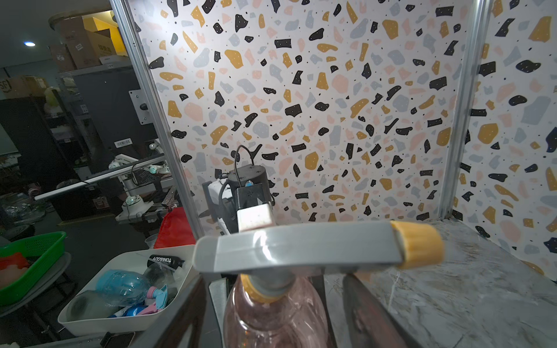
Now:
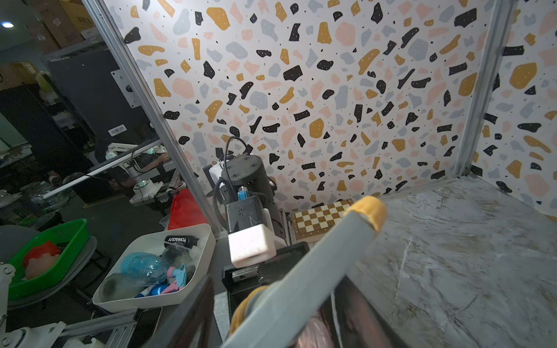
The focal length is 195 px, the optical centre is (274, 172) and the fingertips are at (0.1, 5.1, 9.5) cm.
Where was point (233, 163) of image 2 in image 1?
[239, 171]
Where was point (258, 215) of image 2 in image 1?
[264, 197]
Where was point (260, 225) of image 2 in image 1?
[265, 204]
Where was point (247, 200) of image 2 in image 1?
[255, 186]
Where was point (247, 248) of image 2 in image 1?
[254, 221]
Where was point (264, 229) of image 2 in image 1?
[269, 208]
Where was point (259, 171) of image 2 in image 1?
[263, 176]
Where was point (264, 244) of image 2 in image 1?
[268, 219]
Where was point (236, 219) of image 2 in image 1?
[245, 199]
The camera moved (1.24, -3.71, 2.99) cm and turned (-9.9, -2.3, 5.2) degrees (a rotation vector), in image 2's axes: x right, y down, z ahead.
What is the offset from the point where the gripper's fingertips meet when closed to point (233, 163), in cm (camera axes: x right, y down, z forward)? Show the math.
Same point in image 1: (239, 171)
Lens distortion: small
With the camera's turn undone = (239, 171) rotated by (9.9, 2.3, -5.2) degrees = (245, 140)
Parallax in y = 140 - 163 = -23 px
Pixels from centre = 140 - 172 = -32 px
Depth = (focal length * move down - pixels from centre * move ahead) / parallax = (195 * (-3.71) - (-32) * 2.99) / (-23) = (-723.45 - (-95.68)) / (-23) = -627.77 / (-23) = 27.3 cm
Right of the camera = (x - centre x) * depth / focal length = (233 - 274) * 27.3 / 195 = -5.7 cm
Down from the camera = (y - centre y) * depth / focal length = (163 - 172) * 27.3 / 195 = -1.3 cm
Offset = (right, down, depth) - fingertips = (-5.7, -1.3, 27.3) - (0.1, 5.1, 9.5) = (-5.8, -6.4, 17.8) cm
Is that point where the fingertips would close? no
